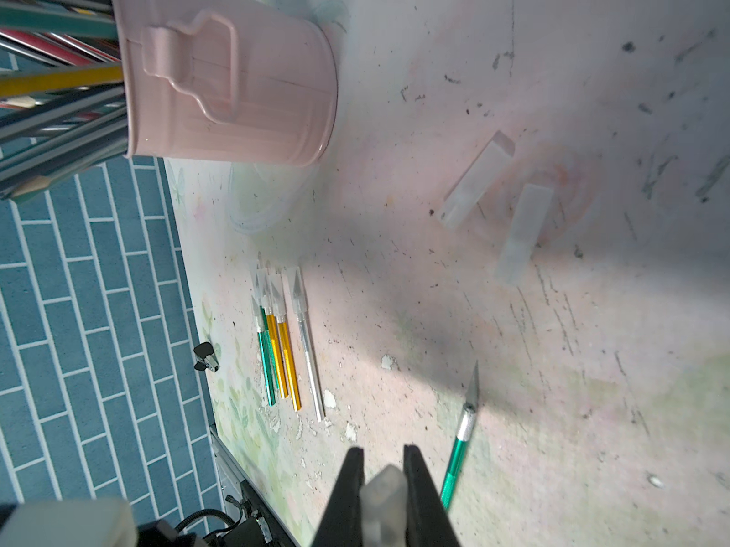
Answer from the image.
* **estimated 3D distance, the scuffed flowered mat located at (645,426) to the green knife located at (459,455) (centimeters):** 9.5
* **camera depth of the scuffed flowered mat located at (645,426) (centimeters):** 11.4
* **point-to-point distance the frosted plastic cap located at (382,497)–the spot at pixel (221,481) (centimeters):** 84.2
* **proximity winner the green knife located at (459,455) vs the frosted plastic cap located at (382,497):** frosted plastic cap
* **front-most of the spot at pixel (257,515), the spot at pixel (722,318):** spot at pixel (722,318)
* **the spot at pixel (10,90) camera distance (centimeters):** 12.3
